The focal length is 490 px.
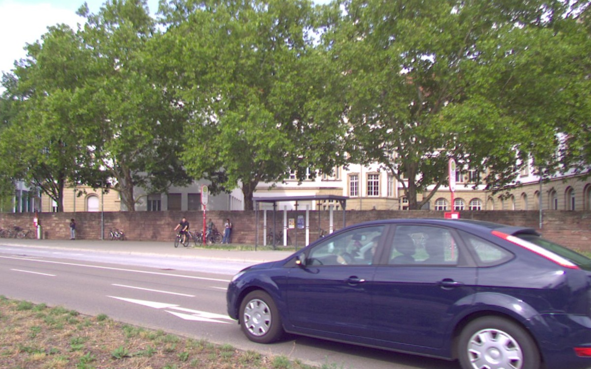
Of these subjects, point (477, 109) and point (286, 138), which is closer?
point (477, 109)

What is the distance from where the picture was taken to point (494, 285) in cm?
422

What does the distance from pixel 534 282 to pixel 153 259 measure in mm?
20823

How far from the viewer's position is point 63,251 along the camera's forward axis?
28488 mm

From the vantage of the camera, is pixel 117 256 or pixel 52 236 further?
pixel 52 236

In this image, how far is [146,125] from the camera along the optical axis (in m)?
28.2

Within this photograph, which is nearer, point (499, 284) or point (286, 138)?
point (499, 284)

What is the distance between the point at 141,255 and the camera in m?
23.9

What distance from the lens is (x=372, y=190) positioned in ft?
194

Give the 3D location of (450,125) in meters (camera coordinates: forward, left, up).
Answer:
(23.62, -7.12, 2.62)

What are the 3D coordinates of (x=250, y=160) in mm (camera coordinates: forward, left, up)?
(28505, 2661, 1315)

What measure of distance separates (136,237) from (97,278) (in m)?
22.7

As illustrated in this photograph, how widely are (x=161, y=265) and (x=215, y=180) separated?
22188 mm

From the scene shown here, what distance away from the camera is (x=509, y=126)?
2392 cm

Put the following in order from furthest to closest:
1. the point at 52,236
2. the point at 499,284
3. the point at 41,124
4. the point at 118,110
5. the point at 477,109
1. the point at 52,236
2. the point at 41,124
3. the point at 118,110
4. the point at 477,109
5. the point at 499,284

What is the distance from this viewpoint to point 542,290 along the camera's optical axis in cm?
401

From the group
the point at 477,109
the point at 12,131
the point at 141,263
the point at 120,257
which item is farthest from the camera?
the point at 12,131

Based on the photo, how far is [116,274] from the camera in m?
15.3

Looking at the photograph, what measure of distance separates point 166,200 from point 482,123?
31.4 metres

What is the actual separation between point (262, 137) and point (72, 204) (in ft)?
144

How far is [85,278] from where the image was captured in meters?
13.4

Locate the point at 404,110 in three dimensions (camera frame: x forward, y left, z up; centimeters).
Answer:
(2556, -543, 363)

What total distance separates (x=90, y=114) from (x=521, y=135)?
2327 cm
